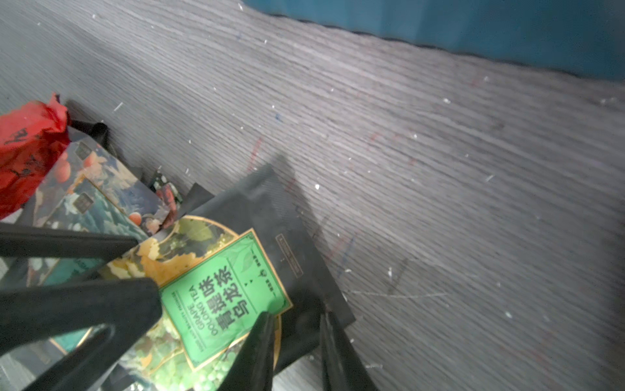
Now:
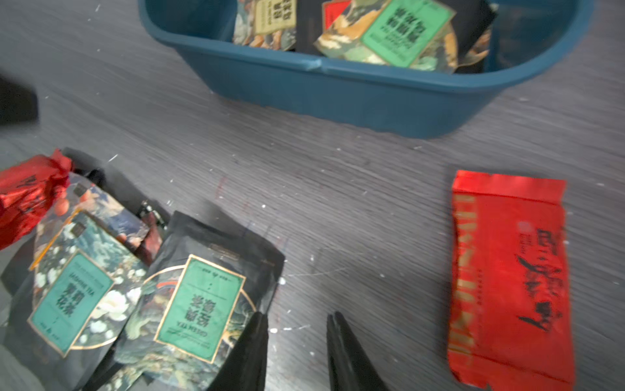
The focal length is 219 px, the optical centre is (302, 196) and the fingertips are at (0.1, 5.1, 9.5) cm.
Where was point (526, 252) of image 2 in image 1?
out of view
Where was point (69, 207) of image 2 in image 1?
[72, 172]
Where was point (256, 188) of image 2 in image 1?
[306, 159]
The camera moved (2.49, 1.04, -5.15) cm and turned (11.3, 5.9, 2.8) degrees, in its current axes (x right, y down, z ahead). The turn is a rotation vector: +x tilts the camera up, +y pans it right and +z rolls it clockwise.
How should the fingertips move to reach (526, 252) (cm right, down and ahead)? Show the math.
Match in image 1: out of view, so can't triangulate
Depth ≈ 11.5 cm
Right of the camera ≈ 11.9 cm
Down from the camera ≈ 2.7 cm
Offset = (right, down, depth) - fingertips = (11.9, 2.7, 11.5) - (0.1, 5.1, 9.5) = (11.8, -2.4, 2.0) cm
Would closing now pinch that exact spot? no
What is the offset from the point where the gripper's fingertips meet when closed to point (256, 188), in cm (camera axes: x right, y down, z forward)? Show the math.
Match in image 1: (306, 159)
Lens distortion: small
With the camera's turn undone = (306, 159) rotated by (-11.3, -5.9, -2.8) degrees = (283, 203)
Disparity in x = 283 - 256 = 27 px
Pixels from centre = 283 - 302 = -19 px
Depth = (focal length × move right - pixels from centre × move ahead) / disparity = (219 × 2.49 - (-19) × (-5.15)) / 27 = (545.31 - 97.85) / 27 = 447.46 / 27 = 16.6 cm
Right of the camera = (x - centre x) × depth / focal length = (256 - 302) × 16.6 / 219 = -3.5 cm
Down from the camera = (y - centre y) × depth / focal length = (188 - 196) × 16.6 / 219 = -0.6 cm
Offset = (right, down, depth) - fingertips = (-3.5, -0.6, 16.6) - (0.1, 5.1, 9.5) = (-3.6, -5.7, 7.1) cm
Would closing now pinch that exact spot? no
